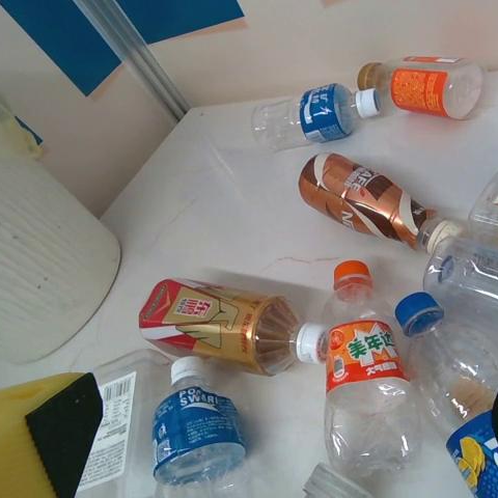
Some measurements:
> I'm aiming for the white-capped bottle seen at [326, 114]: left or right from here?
Right
